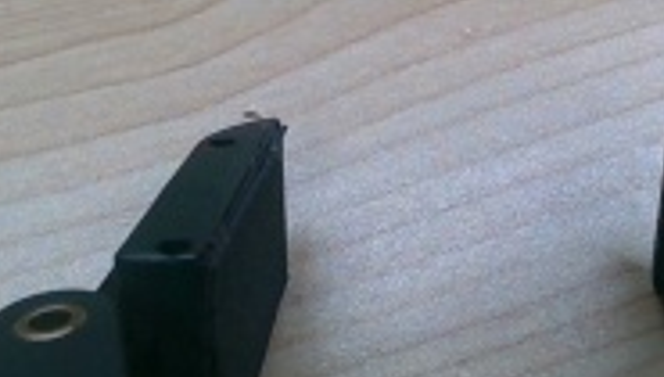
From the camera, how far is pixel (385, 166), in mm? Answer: 117 mm.
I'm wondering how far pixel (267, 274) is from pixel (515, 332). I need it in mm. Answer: 38 mm.
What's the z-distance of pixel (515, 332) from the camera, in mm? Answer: 104 mm.
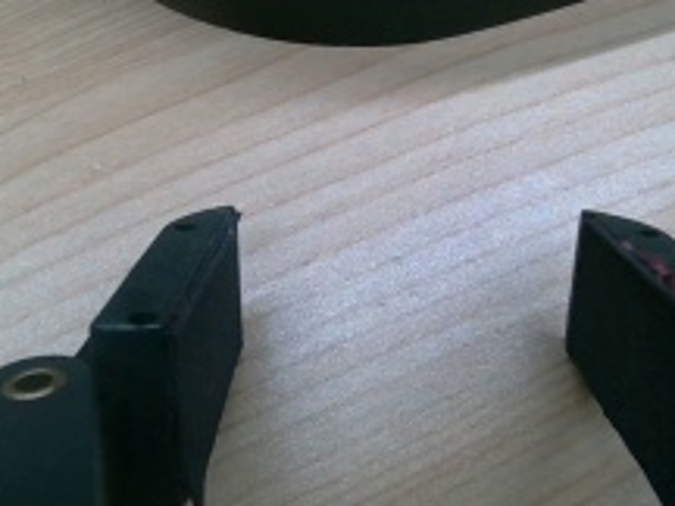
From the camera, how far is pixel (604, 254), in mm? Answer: 85 mm.
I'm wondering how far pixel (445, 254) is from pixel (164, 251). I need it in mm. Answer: 53 mm.
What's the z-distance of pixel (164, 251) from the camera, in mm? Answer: 80 mm.
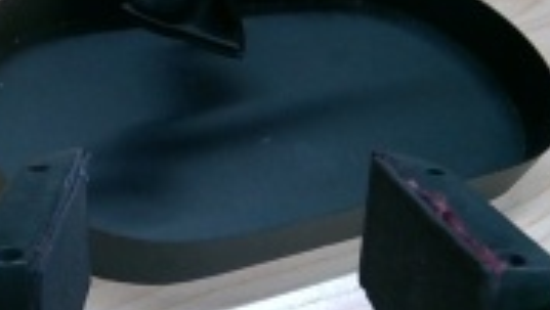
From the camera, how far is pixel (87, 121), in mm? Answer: 282 mm.
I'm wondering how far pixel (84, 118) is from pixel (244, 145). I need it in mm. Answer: 72 mm.
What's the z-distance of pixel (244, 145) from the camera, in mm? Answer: 302 mm.
